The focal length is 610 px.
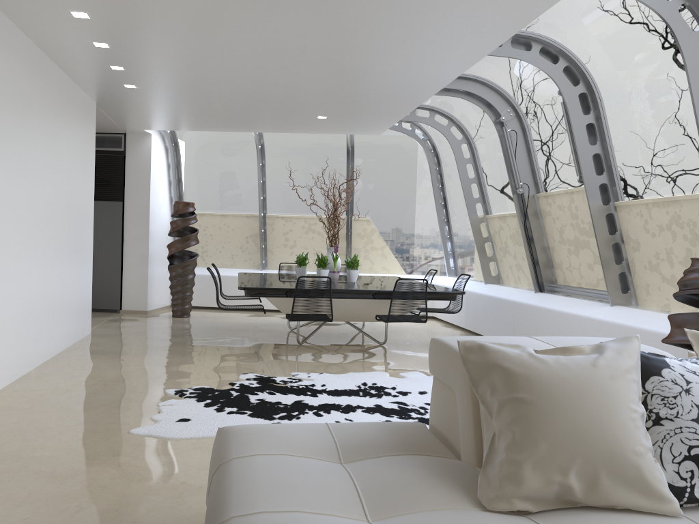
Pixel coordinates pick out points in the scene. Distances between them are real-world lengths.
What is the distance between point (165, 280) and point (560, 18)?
7691mm

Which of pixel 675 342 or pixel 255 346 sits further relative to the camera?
pixel 255 346

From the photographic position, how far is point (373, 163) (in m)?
10.4

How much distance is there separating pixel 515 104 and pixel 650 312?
117 inches

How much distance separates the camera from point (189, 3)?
427 centimetres

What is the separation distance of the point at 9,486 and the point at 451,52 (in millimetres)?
4428

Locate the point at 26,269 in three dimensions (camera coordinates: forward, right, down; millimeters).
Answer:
(5281, -2814, 63)

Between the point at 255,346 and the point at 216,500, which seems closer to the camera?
the point at 216,500

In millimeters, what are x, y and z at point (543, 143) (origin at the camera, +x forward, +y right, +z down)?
(6950, 2222, -1360)

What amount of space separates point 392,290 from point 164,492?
3.93 m

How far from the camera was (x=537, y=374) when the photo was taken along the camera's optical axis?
1.89 m

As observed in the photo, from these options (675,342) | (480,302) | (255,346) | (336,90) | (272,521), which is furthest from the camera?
(480,302)

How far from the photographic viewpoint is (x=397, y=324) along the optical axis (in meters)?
9.60

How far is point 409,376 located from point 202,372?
76.3 inches

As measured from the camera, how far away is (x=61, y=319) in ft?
20.9

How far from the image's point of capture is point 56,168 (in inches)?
238

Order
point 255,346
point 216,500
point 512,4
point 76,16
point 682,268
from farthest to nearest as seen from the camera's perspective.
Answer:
point 255,346, point 682,268, point 76,16, point 512,4, point 216,500

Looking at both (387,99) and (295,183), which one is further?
(295,183)

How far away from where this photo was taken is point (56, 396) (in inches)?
182

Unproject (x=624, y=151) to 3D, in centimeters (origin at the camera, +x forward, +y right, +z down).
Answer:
(561, 254, -103)

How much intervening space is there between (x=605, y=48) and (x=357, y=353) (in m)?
3.95

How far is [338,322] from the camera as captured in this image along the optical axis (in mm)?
9599

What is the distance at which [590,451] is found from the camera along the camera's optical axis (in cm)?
175
